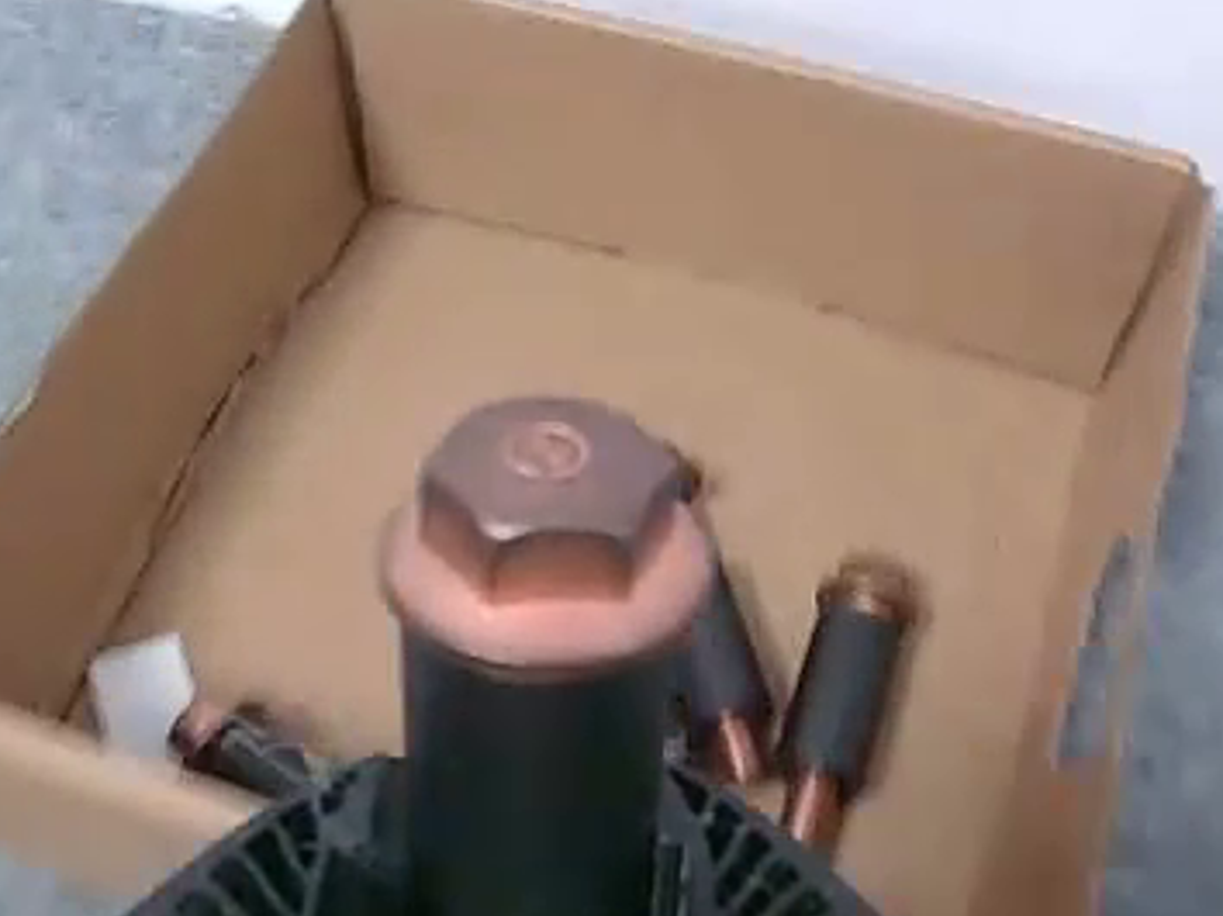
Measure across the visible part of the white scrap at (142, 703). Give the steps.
Actual size: about 2.0 cm
Endpoints: (93, 716), (193, 690)
Size in the image = sqrt((193 - 93)^2 + (716 - 690)^2) = 103 px
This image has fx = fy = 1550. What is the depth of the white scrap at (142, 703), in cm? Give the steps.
Depth = focal length * actual size / size in the image = 1550 * 2.0 / 103 = 30.1 cm
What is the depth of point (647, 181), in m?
0.357
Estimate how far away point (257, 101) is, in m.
0.324
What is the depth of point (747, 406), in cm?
35.9
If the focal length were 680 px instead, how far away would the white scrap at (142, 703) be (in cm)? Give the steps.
Depth = focal length * actual size / size in the image = 680 * 2.0 / 103 = 13.2 cm
